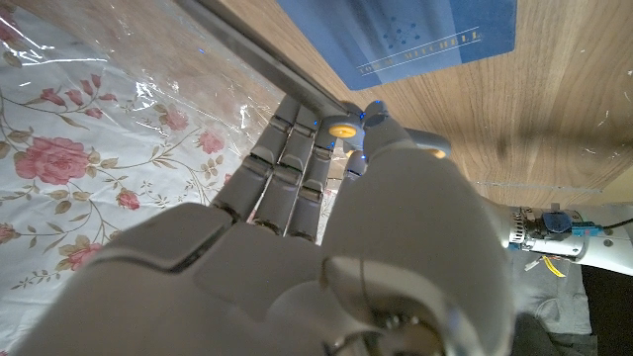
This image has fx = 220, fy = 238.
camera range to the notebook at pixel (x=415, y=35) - 19.2 centimetres
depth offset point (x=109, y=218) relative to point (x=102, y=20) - 14.3 centimetres
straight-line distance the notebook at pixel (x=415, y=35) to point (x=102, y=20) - 42.0 centimetres
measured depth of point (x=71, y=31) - 35.0 centimetres
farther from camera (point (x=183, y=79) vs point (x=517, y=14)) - point (x=183, y=79)
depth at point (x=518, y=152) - 37.2 centimetres
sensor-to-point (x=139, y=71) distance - 41.9 centimetres
